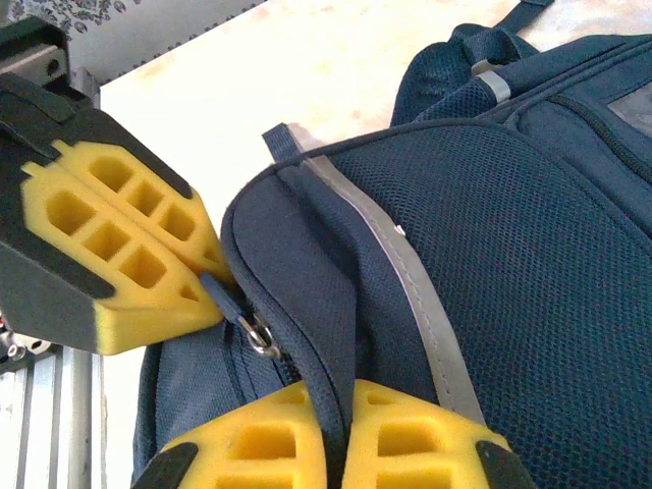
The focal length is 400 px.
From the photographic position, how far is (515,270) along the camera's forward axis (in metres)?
0.138

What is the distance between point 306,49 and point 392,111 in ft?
0.474

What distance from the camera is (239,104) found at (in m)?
0.418

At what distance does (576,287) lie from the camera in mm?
139

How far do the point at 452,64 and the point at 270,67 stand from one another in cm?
20.2

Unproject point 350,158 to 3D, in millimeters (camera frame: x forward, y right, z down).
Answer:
(156, 10, -35)

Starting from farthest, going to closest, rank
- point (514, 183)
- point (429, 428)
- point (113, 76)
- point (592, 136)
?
point (113, 76)
point (592, 136)
point (514, 183)
point (429, 428)

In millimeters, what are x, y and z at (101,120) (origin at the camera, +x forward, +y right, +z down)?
(122, -69, -39)

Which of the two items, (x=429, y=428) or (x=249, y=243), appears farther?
(x=249, y=243)

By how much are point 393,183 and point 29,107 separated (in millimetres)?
113

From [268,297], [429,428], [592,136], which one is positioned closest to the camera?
[429,428]

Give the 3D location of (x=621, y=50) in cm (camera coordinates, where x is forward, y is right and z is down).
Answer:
(24.1, 18.0, -12.1)

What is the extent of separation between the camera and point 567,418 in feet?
0.381

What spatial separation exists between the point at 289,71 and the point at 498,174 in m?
0.320

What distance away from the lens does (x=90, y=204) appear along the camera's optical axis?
10.8 cm

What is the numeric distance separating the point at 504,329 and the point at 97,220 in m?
0.125

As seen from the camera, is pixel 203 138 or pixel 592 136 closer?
pixel 592 136

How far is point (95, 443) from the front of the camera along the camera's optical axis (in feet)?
0.973

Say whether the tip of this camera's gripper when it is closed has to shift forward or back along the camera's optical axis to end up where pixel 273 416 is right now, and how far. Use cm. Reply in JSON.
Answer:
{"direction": "back", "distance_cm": 2.1}

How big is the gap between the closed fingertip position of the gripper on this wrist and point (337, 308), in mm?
21

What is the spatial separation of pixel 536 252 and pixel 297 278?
94 millimetres

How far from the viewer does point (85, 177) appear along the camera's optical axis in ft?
0.364

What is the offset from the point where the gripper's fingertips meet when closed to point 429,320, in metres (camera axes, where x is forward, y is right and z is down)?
(0.012, 0.027, -0.016)

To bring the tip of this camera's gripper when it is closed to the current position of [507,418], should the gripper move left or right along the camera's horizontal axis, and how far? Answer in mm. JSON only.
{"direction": "right", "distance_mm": 51}

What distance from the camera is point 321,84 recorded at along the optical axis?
1.293 feet

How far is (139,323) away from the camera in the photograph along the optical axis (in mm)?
112

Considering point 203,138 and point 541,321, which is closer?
point 541,321
